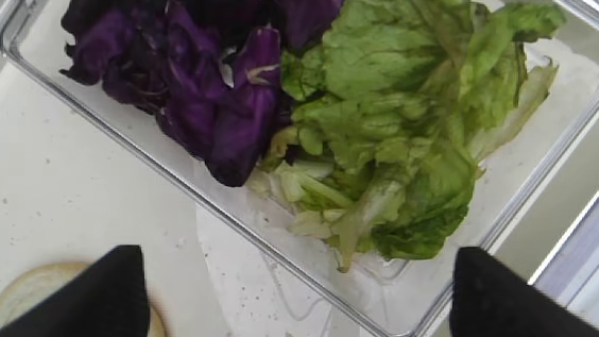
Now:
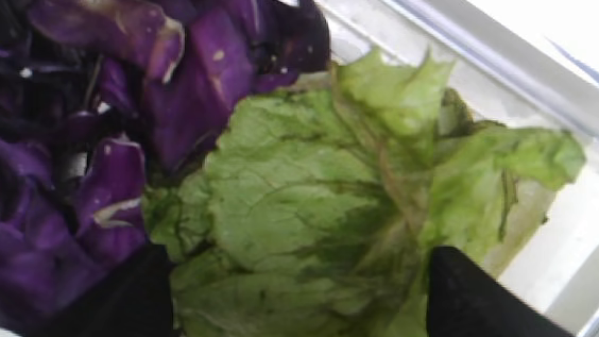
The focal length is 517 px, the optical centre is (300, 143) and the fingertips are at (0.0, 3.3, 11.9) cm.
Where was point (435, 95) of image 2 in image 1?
out of view
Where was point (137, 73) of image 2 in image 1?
out of view
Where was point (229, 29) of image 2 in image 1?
out of view
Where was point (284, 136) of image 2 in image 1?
[374, 21]
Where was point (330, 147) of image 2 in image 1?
[404, 28]
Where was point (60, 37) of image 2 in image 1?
out of view
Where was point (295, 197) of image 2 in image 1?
[379, 59]
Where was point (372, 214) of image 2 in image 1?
[429, 64]
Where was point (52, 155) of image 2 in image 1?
[220, 40]
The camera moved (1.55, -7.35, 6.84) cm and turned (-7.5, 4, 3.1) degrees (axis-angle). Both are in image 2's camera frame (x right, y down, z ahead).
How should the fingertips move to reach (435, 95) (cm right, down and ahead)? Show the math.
Match in image 1: out of view, so can't triangulate
Estimated depth ≈ 10.9 cm
Right of the camera = (x - centre x) · depth / focal length = (435 - 300) · 10.9 / 517 = 2.8 cm
Down from the camera = (y - centre y) · depth / focal length = (95 - 143) · 10.9 / 517 = -1.0 cm
Offset = (right, down, depth) - fingertips = (2.8, -1.0, 10.9) - (0.0, 3.3, 11.9) = (2.8, -4.3, -1.0) cm
Would closing now pinch that exact spot? no
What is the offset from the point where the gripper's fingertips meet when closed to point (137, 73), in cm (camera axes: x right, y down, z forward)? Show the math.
Match in image 1: out of view, so can't triangulate
Estimated depth ≈ 13.6 cm
Right of the camera = (x - centre x) · depth / focal length = (137 - 300) · 13.6 / 517 = -4.3 cm
Down from the camera = (y - centre y) · depth / focal length = (73 - 143) · 13.6 / 517 = -1.8 cm
Offset = (right, down, depth) - fingertips = (-4.3, -1.8, 13.6) - (0.0, 3.3, 11.9) = (-4.3, -5.1, 1.7) cm
Would closing now pinch that exact spot? no
